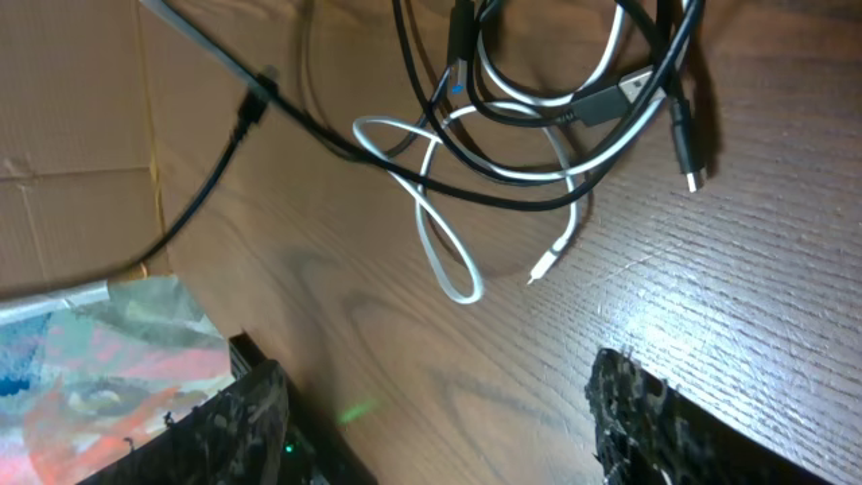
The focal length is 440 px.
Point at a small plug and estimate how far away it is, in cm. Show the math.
Pixel: (680, 109)
Edges: (675, 98), (697, 188)
Span in pixels = √((697 − 675)² + (188 − 98)²) = 93 px
Physical span ≈ 3.4 cm
Depth = focal length × physical span ÷ span in pixels = 440 × 3.4 ÷ 93 = 16.1 cm
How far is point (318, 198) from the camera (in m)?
0.37
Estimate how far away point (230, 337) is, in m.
0.58
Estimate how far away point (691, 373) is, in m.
0.17
